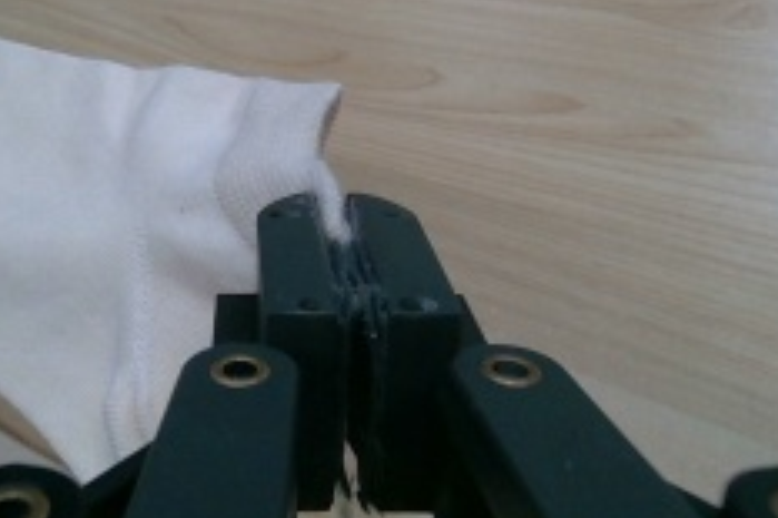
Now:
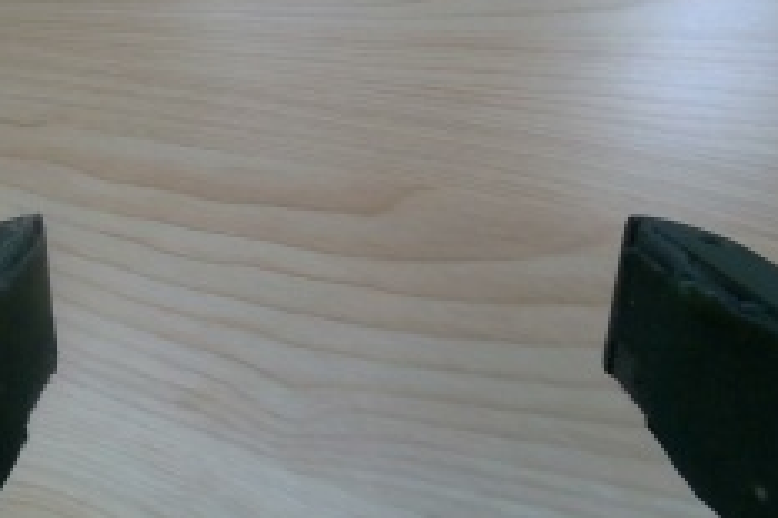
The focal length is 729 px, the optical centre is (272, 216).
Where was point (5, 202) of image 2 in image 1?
hidden
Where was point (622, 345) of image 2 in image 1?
on the gripper
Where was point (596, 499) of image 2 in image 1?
out of view
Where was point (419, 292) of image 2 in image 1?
out of view
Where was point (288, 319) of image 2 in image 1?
out of view
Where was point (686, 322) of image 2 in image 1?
on the gripper
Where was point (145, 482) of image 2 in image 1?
out of view
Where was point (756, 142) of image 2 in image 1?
out of view
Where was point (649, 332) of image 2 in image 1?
on the gripper
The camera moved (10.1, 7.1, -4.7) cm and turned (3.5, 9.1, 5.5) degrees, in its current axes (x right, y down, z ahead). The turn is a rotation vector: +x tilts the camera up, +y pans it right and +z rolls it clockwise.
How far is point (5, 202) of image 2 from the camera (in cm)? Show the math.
In image 1: hidden, so can't triangulate
Estimated depth ≈ 23.1 cm
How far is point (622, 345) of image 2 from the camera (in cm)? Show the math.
In image 1: it moves with the camera, so can't triangulate
Estimated depth ≈ 9.2 cm
